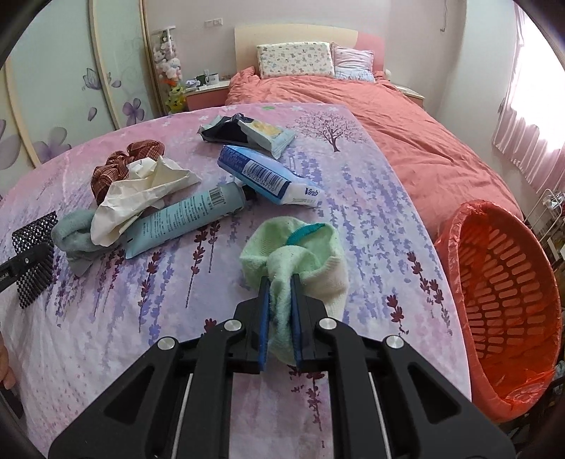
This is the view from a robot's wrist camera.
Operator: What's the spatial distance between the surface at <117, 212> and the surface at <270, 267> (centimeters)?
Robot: Estimated: 12.1 centimeters.
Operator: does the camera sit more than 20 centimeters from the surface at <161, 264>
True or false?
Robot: False
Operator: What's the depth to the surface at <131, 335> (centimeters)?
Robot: I'd say 10.6 centimeters.
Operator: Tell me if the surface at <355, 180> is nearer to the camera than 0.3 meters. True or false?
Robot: True
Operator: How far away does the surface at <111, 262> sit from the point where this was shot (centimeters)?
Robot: About 14.0 centimeters from the camera.
